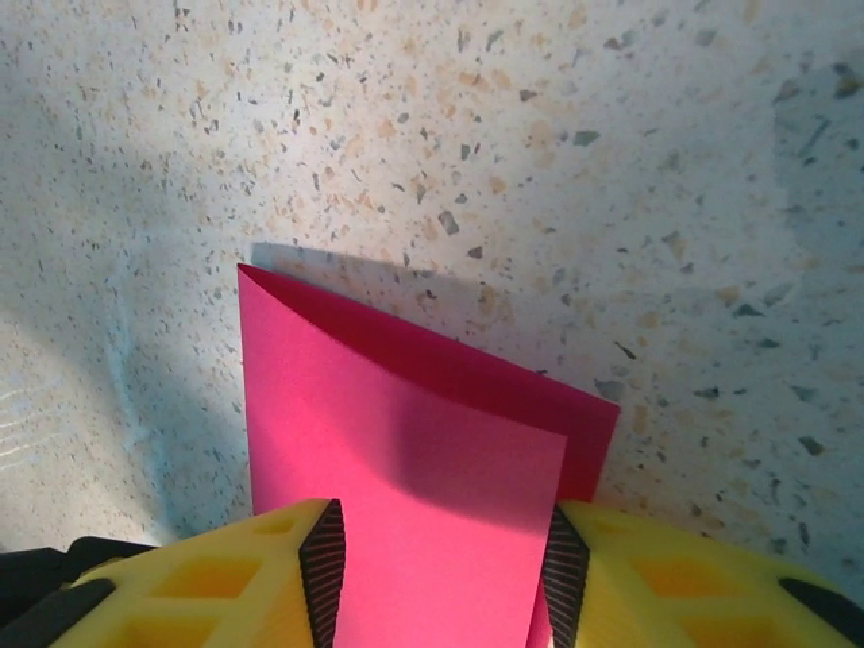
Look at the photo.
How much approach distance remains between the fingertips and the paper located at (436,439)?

1.3 cm

